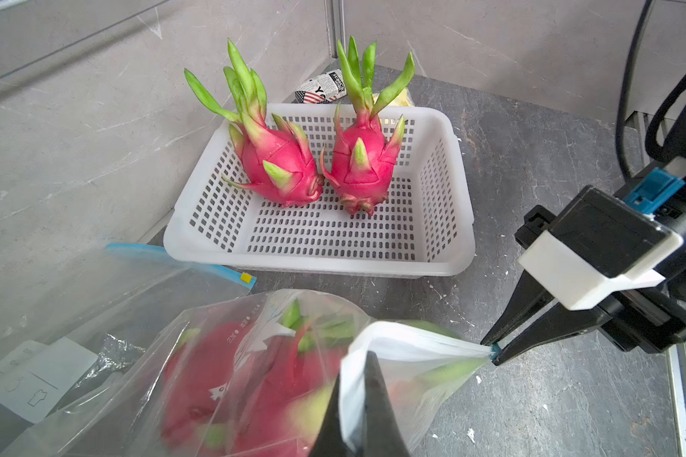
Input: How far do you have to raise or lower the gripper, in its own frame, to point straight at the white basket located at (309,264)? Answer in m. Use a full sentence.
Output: The up/down move of the end effector in its own frame that lines it up with the white basket located at (309,264) is 0.072 metres down.
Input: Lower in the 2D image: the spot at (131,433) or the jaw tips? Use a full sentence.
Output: The spot at (131,433) is lower in the 2D image.
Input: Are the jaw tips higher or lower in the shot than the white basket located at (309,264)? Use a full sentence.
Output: In the shot, the jaw tips appear lower than the white basket located at (309,264).
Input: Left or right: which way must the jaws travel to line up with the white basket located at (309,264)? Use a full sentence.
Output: Relative to the gripper, the white basket located at (309,264) is on the left.
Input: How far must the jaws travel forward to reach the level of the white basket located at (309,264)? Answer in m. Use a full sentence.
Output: In the gripper's forward direction, the gap from the tips to the white basket located at (309,264) measures 0.165 metres.
